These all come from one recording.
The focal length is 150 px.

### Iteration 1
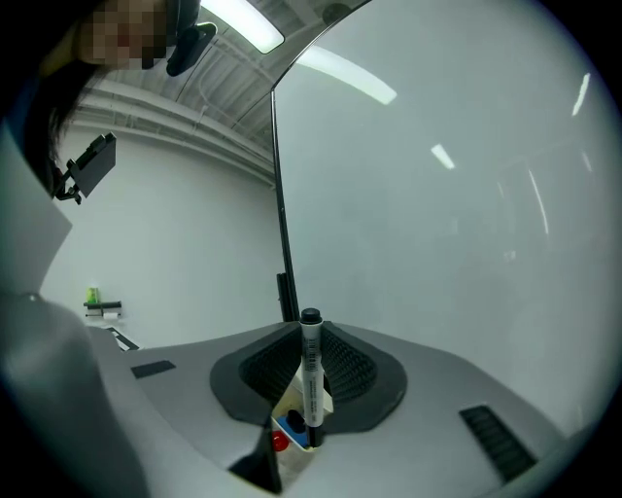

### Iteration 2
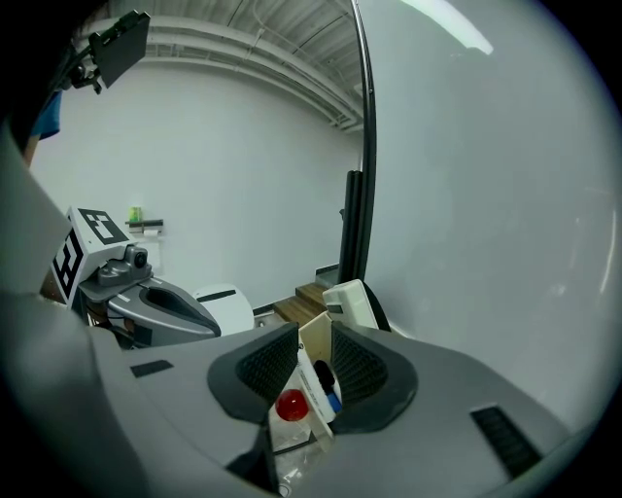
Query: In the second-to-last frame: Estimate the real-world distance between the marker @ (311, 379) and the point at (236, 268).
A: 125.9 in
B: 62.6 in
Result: B
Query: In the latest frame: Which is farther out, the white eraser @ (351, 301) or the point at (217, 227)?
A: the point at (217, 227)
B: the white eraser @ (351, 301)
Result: A
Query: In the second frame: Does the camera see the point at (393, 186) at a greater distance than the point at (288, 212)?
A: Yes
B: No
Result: B
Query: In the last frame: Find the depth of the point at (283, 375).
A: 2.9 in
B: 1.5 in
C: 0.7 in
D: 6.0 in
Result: A
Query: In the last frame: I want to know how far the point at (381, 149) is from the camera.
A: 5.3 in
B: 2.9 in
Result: A
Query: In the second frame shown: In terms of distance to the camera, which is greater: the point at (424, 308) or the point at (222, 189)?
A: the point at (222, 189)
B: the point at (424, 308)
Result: A
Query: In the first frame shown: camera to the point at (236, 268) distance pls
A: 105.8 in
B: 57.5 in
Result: B
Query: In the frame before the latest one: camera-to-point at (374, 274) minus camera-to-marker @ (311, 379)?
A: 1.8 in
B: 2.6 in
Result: A
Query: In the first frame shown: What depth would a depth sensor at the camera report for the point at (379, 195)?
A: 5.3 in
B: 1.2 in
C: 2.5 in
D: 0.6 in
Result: A
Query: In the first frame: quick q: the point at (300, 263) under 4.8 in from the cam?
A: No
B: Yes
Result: A
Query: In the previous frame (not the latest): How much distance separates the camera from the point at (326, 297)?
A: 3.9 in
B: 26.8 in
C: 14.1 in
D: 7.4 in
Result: D
